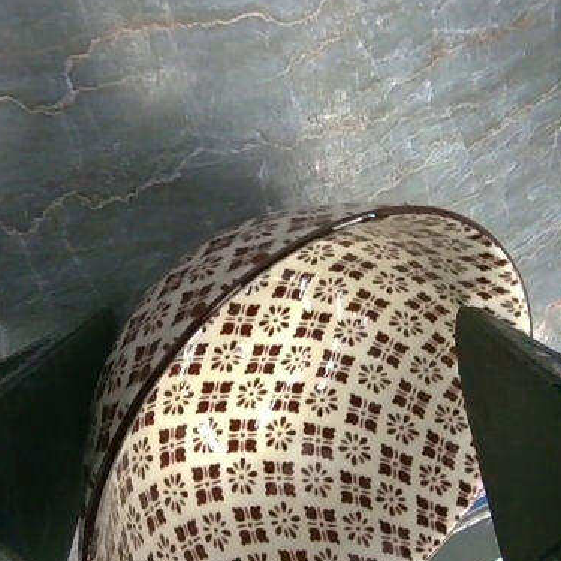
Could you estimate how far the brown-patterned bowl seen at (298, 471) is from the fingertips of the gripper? Looks like 5.1 centimetres.
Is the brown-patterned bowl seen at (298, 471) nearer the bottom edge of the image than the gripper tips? Yes.
